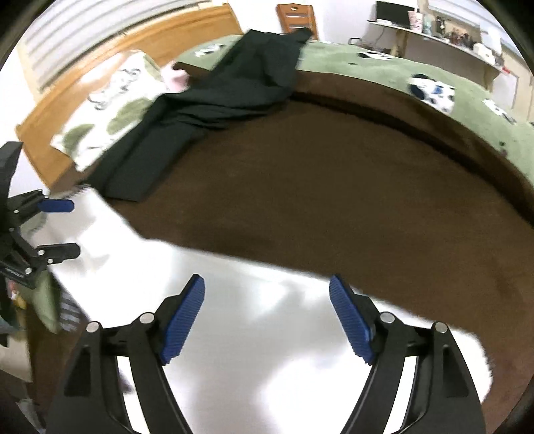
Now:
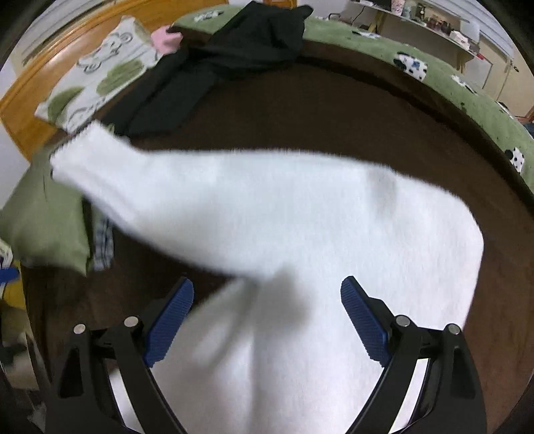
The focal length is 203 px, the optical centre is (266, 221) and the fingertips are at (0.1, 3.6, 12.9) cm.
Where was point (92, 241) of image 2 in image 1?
[60, 309]
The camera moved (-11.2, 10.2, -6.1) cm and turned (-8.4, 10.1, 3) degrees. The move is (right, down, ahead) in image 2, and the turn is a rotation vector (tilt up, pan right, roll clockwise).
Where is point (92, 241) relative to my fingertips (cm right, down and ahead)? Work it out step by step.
In image 1: (60, 309)
Lens distortion: too large to triangulate
Depth by eye ≈ 19.3 cm
Right of the camera ≈ -22.7 cm
Down from the camera ≈ 2.6 cm
From the fingertips = (right, down, depth) − fingertips = (-22.7, 2.6, 19.3) − (0.1, 3.6, 12.9) = (-22.8, -1.0, 6.4) cm
If I closed now, would that point be between the fingertips? no
